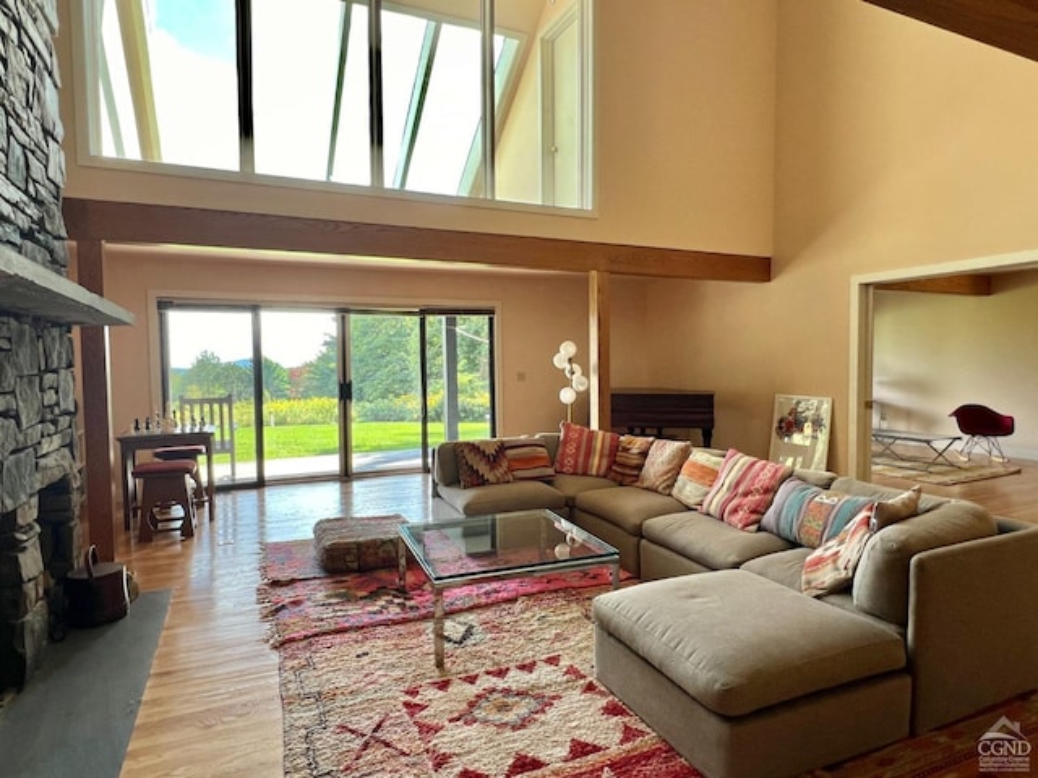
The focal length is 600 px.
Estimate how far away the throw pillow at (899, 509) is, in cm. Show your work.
Edges: (871, 519), (920, 500)
True span ≈ 20.5 cm
Span in the image = √((920 − 871)² + (519 − 500)²) = 53 px
Depth = focal length × true span ÷ span in the image = 600 × 20.5 ÷ 53 = 232.1 cm
